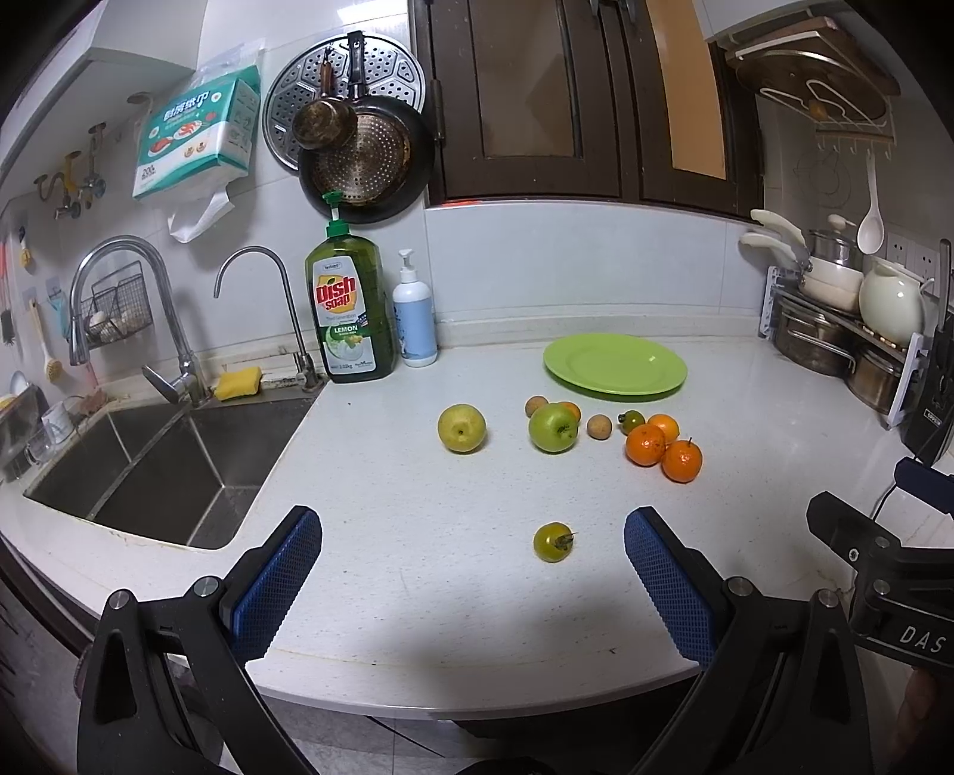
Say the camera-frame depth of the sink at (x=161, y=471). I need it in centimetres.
48.7 cm

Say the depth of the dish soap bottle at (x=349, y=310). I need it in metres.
0.503 m

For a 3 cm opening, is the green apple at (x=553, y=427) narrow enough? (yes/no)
No

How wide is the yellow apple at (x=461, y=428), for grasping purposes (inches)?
2.0 in

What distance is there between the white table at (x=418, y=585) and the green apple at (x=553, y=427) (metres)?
0.195 m

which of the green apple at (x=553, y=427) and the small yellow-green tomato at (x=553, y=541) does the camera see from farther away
The green apple

